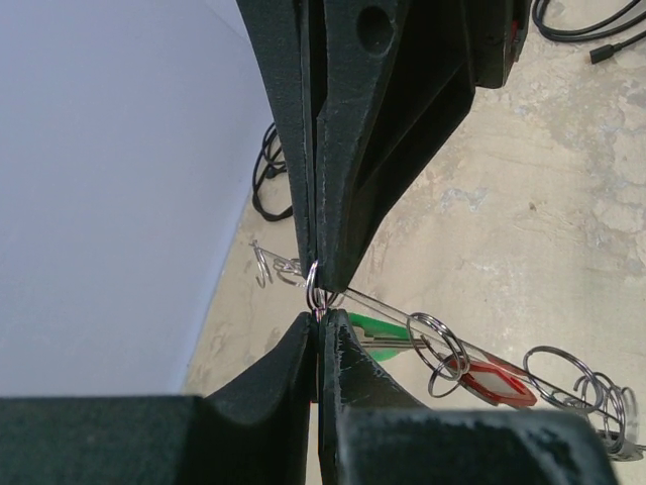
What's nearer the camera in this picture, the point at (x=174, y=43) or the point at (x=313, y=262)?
the point at (x=313, y=262)
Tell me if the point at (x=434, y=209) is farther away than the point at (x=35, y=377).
no
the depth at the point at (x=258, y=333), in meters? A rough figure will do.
0.61 metres
